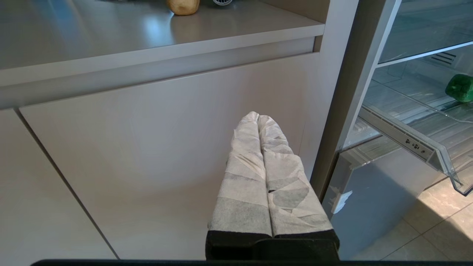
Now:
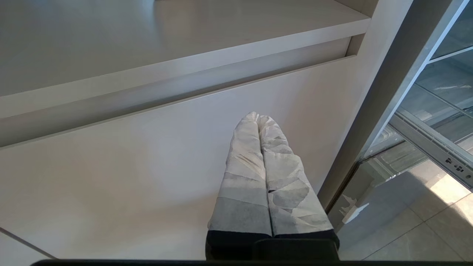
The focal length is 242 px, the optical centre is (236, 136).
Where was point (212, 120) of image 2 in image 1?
[216, 93]
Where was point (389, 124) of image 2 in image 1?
[360, 117]
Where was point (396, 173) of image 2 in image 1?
[371, 160]
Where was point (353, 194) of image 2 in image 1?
[337, 182]
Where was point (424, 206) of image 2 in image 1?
[419, 219]
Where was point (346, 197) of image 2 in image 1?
[332, 187]
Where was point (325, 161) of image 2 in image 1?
[308, 147]
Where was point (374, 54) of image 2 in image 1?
[332, 52]
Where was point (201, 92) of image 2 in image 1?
[209, 71]
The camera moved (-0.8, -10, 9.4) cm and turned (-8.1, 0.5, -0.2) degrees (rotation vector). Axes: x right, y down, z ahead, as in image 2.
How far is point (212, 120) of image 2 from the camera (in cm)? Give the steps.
Same point in image 1: (216, 93)
Lens distortion: small
Without the rotation = (216, 93) rotated by (8.1, -0.5, 0.2) degrees = (213, 56)
Shift in y = 56 - 120 = -64 px
Pixels from centre = 56 - 136 = -80 px
Depth = (focal length · move down - pixels from centre · move ahead) / shift = (242 · (-10) - (-80) · 9.4) / (-64) = (-2420 - (-752)) / (-64) = -1668 / (-64) = 26.1 cm
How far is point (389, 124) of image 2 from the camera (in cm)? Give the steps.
Same point in image 1: (360, 117)
Lens distortion: small
Without the rotation = (360, 117) rotated by (8.1, -0.5, 0.2) degrees = (360, 83)
Shift in y = 83 - 124 = -41 px
Pixels from centre = 83 - 136 = -53 px
Depth = (focal length · move down - pixels from centre · move ahead) / shift = (242 · (-10) - (-53) · 9.4) / (-41) = (-2420 - (-498.2)) / (-41) = -1921.8 / (-41) = 46.9 cm
